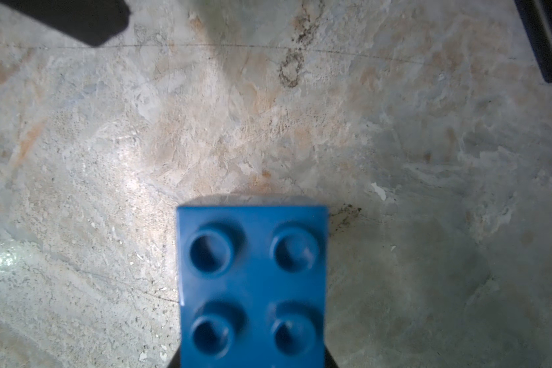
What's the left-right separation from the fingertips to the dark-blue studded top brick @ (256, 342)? right by 0.2cm
